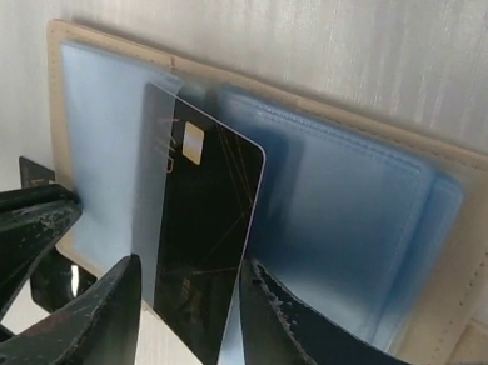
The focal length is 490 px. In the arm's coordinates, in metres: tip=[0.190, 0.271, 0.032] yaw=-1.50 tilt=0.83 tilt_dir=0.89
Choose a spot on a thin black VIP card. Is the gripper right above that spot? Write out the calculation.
Thin black VIP card: pixel (209, 166)
Going straight down, the gripper lands at: (209, 254)
Offset right in the image ≈ 0.000 m
Offset up in the image ≈ 0.029 m
Image right, in the arm's axes = (cos(yaw), sin(yaw)) = (cos(-1.50), sin(-1.50)) = (0.071, -0.997)
Image up, in the arm's axes = (-sin(yaw), cos(yaw)) = (0.997, 0.071)
Move = offset right × image right + offset up × image up = 0.000 × (0.071, -0.997) + 0.029 × (0.997, 0.071) = (0.029, 0.002) m
Target = tip + move = (0.190, 0.271) + (0.029, 0.002) = (0.219, 0.273) m
Distance to move = √(0.029² + 0.002²) = 0.029 m
Lined up (within 0.02 m)? 0.029 ≥ 0.02, so no
